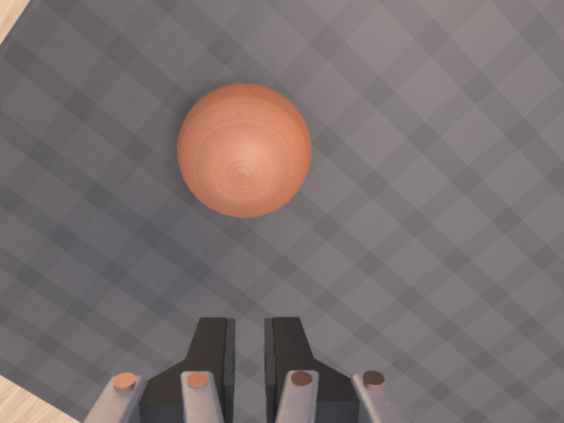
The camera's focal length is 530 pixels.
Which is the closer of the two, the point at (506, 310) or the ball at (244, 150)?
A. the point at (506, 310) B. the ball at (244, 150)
B
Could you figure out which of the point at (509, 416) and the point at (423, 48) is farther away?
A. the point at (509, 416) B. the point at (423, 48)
A
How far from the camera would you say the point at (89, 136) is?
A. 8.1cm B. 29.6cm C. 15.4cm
B
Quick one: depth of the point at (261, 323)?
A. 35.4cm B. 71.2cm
A
